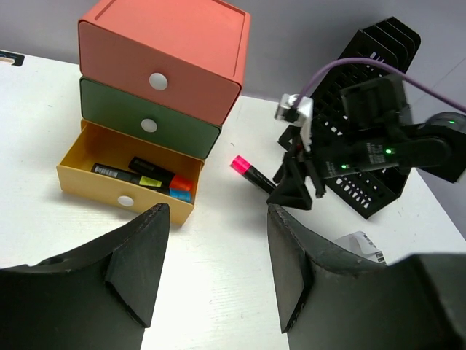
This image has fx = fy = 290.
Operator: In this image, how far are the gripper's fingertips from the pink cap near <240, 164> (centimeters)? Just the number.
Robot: 41
